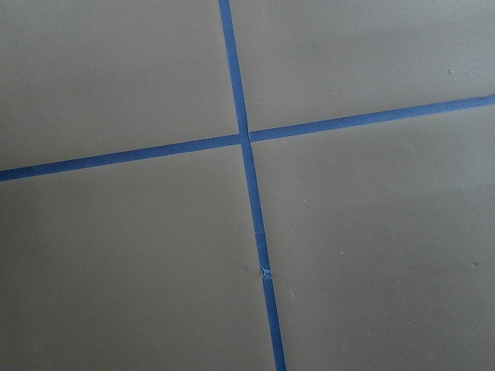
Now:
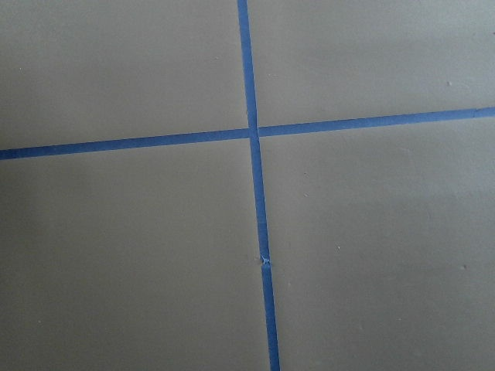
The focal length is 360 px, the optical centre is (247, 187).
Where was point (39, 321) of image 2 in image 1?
[36, 349]
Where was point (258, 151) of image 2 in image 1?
[251, 158]
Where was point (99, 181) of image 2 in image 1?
[85, 200]
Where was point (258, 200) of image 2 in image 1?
[254, 209]
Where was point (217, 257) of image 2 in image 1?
[215, 271]
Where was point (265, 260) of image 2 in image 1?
[266, 271]
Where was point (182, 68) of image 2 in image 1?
[164, 74]
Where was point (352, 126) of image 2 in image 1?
[349, 124]
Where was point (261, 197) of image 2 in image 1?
[257, 206]
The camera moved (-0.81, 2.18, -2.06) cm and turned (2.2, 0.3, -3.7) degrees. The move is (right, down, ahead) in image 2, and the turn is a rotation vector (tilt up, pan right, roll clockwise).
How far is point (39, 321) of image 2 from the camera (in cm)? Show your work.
Same point in image 1: (36, 349)
Lens distortion: small
Corrected for the turn = (36, 349) rotated by (-2.2, -0.3, 3.7) degrees = (19, 352)
Parallax in y = 352 - 321 = 31 px
Pixels from centre = 352 - 187 = 165 px
Depth = (focal length * move down - pixels from centre * move ahead) / parallax = (360 * 2.18 - 165 * (-2.06)) / 31 = (784.8 - (-339.9)) / 31 = 1124.7 / 31 = 36.3 cm
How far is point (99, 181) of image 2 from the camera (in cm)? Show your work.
Same point in image 1: (85, 200)
Lens distortion: small
Corrected for the turn = (85, 200) rotated by (-2.2, -0.3, 3.7) degrees = (82, 203)
Parallax in y = 203 - 181 = 22 px
Pixels from centre = 203 - 187 = 16 px
Depth = (focal length * move down - pixels from centre * move ahead) / parallax = (360 * 2.18 - 16 * (-2.06)) / 22 = (784.8 - (-32.96)) / 22 = 817.76 / 22 = 37.2 cm
